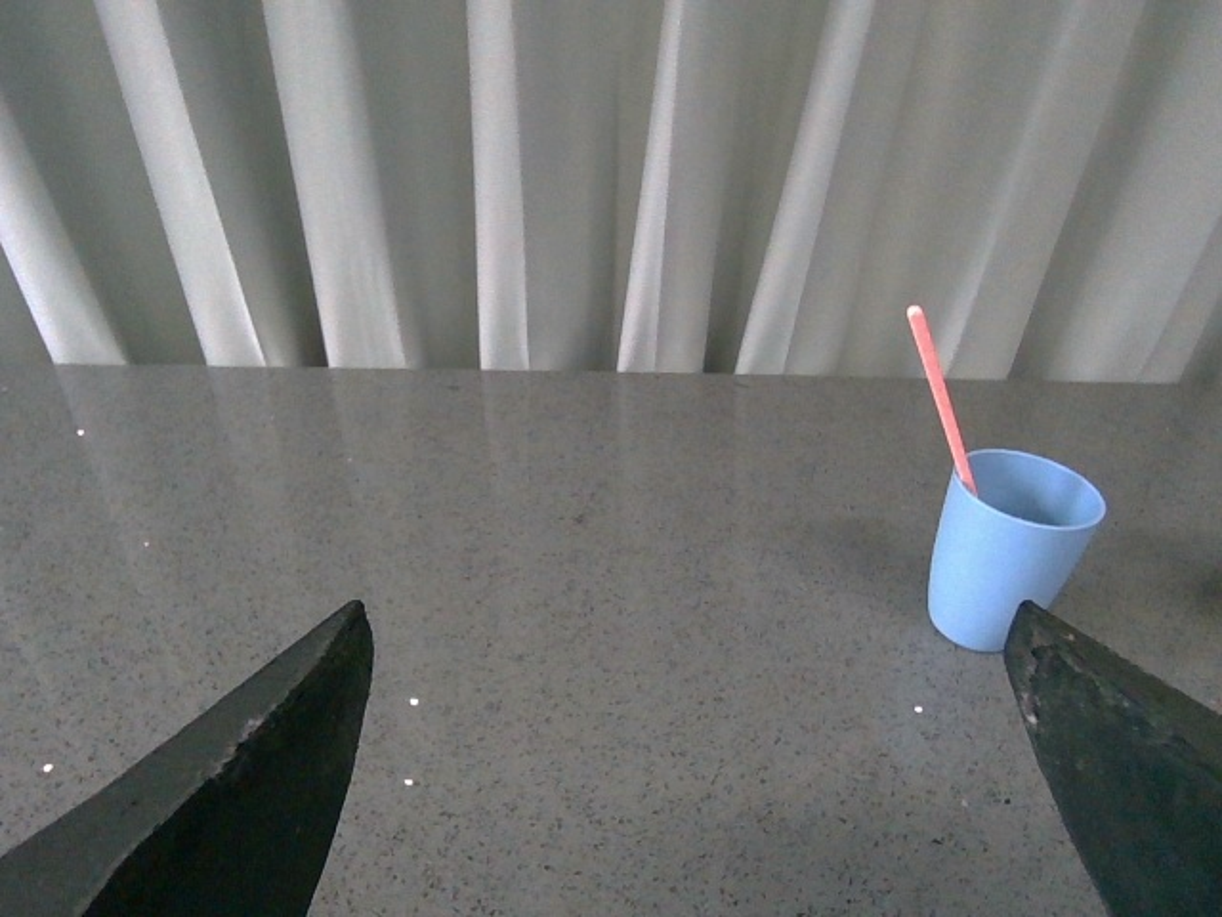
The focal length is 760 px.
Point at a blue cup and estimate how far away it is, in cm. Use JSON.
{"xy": [1012, 543], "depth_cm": 39.0}
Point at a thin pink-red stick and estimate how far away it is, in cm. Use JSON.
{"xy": [919, 323], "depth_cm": 35.5}
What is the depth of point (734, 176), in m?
0.657
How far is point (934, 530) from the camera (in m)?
0.545
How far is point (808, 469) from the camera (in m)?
0.610
